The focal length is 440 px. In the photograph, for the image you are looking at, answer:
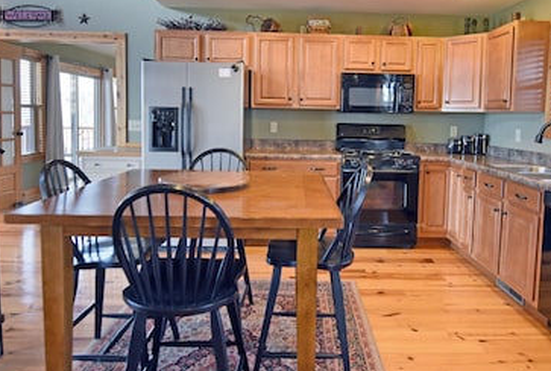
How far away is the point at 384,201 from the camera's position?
13.5ft

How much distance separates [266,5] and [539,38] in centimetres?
255

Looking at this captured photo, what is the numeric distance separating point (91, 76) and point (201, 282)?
6.85 meters

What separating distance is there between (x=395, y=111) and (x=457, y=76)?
0.69m

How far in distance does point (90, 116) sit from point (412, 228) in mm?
6098

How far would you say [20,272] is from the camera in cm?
357

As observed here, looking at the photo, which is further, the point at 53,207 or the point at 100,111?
the point at 100,111

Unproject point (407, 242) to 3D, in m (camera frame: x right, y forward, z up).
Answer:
(1.25, 4.11, -0.52)

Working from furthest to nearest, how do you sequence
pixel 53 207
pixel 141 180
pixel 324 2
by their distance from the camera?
pixel 324 2 → pixel 141 180 → pixel 53 207

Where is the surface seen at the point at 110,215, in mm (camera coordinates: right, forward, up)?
(-600, 1672, -100)

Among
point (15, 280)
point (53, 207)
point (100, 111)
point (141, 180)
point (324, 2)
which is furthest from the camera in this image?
point (100, 111)

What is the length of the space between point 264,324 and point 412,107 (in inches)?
116

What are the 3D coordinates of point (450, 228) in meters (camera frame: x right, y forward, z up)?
(1.65, 4.06, -0.39)

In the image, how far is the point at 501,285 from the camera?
3.19 m

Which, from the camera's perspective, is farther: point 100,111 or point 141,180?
point 100,111

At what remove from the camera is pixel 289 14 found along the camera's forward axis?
4.55m

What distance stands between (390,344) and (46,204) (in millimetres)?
1864

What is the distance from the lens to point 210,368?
228 centimetres

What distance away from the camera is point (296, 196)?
6.70ft

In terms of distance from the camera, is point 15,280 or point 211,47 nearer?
point 15,280

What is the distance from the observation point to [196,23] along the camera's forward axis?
4388 mm

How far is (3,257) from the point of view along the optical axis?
3.91 m

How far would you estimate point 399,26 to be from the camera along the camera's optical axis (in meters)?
4.32
